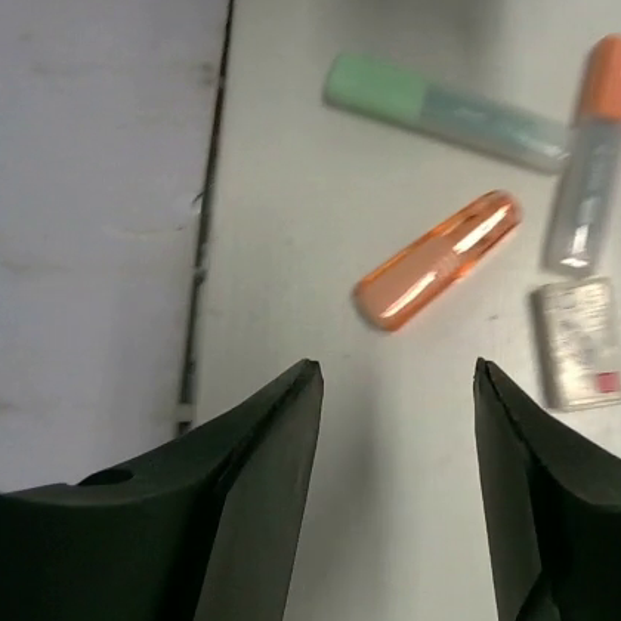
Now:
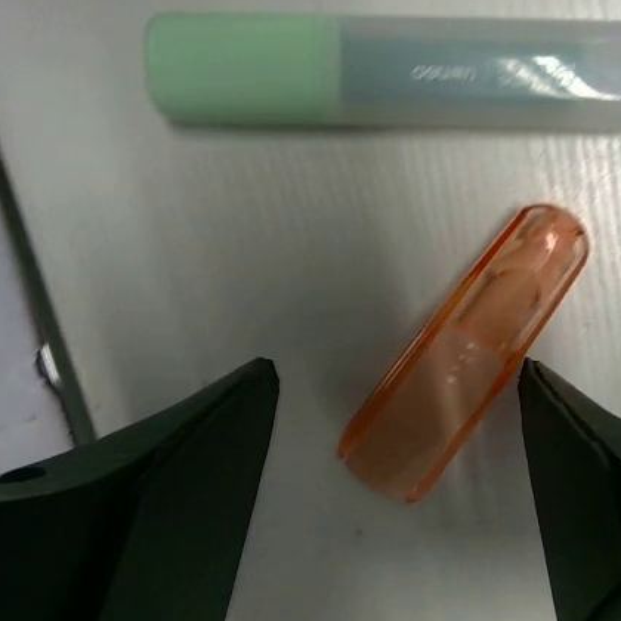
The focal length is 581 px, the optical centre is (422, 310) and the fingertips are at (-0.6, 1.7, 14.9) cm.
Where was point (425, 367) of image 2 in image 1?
[420, 253]
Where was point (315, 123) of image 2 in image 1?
[402, 122]
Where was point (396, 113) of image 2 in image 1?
[444, 128]
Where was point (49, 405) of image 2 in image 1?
[192, 224]
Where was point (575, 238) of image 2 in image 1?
[515, 212]
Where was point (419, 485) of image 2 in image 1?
[396, 321]
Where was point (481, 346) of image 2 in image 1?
[452, 252]
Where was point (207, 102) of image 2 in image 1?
[355, 95]
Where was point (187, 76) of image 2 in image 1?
[350, 81]
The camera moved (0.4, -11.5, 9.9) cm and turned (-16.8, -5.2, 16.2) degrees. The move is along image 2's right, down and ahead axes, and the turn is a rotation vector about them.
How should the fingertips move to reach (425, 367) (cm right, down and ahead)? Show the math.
In image 1: (420, 253)
Lens distortion: small
With the camera's turn undone = (420, 253) rotated by (16.8, 5.2, -16.2) degrees = (432, 68)
Shift in y = 68 - 367 = -299 px
Pixels from centre = 68 - 310 = -242 px
Depth = (focal length * move down - pixels from centre * move ahead) / shift = (581 * (-11.5) - (-242) * 9.9) / (-299) = (-6681.5 - (-2395.8)) / (-299) = -4285.7 / (-299) = 14.3 cm
Right of the camera = (x - centre x) * depth / focal length = (425 - 422) * 14.3 / 581 = 0.1 cm
Down from the camera = (y - centre y) * depth / focal length = (367 - 310) * 14.3 / 581 = 1.4 cm
Offset = (right, down, depth) - fingertips = (0.1, 1.4, 14.3) - (-0.6, 1.7, 14.9) = (0.7, -0.3, -0.6) cm
Would the fingertips close on that exact spot? yes
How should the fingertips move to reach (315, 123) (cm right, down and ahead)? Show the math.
In image 1: (402, 122)
Lens distortion: small
With the camera's turn undone = (402, 122) rotated by (16.8, 5.2, -16.2) degrees = (369, -81)
Shift in y = -81 - 123 = -204 px
Pixels from centre = -81 - 310 = -391 px
Depth = (focal length * move down - pixels from centre * move ahead) / shift = (581 * (-11.5) - (-391) * 9.9) / (-204) = (-6681.5 - (-3870.9)) / (-204) = -2810.6 / (-204) = 13.8 cm
Right of the camera = (x - centre x) * depth / focal length = (315 - 422) * 13.8 / 581 = -2.5 cm
Down from the camera = (y - centre y) * depth / focal length = (123 - 310) * 13.8 / 581 = -4.4 cm
Offset = (right, down, depth) - fingertips = (-2.5, -4.4, 13.8) - (-0.6, 1.7, 14.9) = (-1.9, -6.1, -1.1) cm
Would the fingertips close on that exact spot? no
